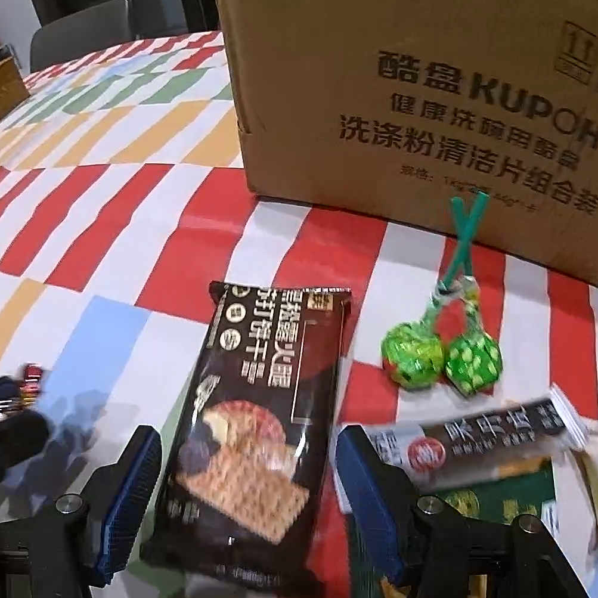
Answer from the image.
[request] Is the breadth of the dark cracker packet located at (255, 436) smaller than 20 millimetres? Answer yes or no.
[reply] No.
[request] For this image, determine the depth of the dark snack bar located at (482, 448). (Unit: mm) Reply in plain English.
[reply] The range from the camera to the dark snack bar located at (482, 448) is 105 millimetres.
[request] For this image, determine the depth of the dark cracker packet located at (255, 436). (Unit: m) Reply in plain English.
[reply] The distance between the lens and the dark cracker packet located at (255, 436) is 0.121 metres.
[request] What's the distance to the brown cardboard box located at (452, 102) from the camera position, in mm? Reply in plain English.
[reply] The brown cardboard box located at (452, 102) has a depth from the camera of 109 millimetres.
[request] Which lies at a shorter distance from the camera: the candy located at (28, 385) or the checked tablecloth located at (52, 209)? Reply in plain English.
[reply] Comparing the candy located at (28, 385) and the checked tablecloth located at (52, 209), the smaller distance from the camera belongs to the candy.
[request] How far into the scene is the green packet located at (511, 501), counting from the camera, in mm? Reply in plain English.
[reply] From the viewpoint of this photo, the green packet located at (511, 501) is 97 millimetres away.
